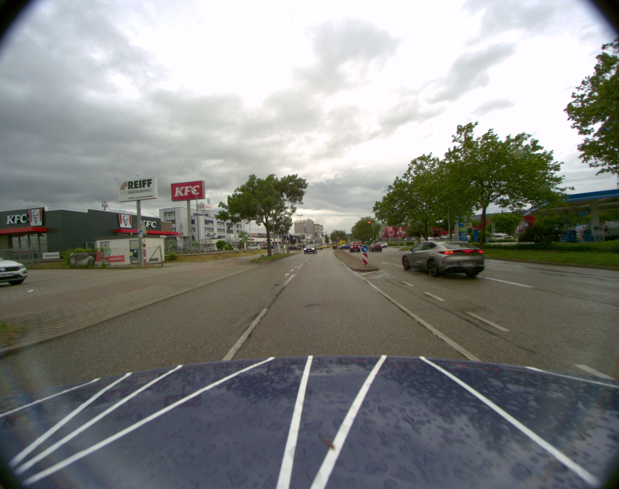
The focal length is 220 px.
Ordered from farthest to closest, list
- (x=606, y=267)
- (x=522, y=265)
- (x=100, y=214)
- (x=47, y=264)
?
(x=100, y=214)
(x=47, y=264)
(x=522, y=265)
(x=606, y=267)

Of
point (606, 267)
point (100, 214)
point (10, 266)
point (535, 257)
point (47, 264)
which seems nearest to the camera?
point (10, 266)

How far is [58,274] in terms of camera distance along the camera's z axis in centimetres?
1389

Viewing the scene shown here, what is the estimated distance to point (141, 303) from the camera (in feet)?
21.4

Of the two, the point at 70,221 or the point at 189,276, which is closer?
the point at 189,276

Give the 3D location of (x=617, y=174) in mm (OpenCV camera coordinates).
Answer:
(16681, -3944, 11810)

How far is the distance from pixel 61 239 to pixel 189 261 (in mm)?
14396

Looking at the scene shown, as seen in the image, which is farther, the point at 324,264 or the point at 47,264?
the point at 47,264

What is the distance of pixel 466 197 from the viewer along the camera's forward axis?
2014 centimetres

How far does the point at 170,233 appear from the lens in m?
35.7

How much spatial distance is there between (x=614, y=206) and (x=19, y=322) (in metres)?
53.2

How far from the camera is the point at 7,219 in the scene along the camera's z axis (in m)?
24.4

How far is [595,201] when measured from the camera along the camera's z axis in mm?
22458

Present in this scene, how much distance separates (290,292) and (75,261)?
1978 cm

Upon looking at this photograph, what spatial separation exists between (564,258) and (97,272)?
30164 mm

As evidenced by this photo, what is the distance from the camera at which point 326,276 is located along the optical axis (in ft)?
36.9

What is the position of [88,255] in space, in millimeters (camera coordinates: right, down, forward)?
(-16981, 617, 16631)

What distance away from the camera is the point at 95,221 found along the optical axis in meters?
26.0

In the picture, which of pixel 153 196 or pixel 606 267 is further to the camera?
pixel 153 196

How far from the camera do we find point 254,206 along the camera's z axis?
19.0m

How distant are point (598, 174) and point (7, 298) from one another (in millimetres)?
27530

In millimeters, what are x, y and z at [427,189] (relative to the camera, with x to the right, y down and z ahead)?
(12819, -6260, 23957)

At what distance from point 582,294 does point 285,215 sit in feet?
91.9
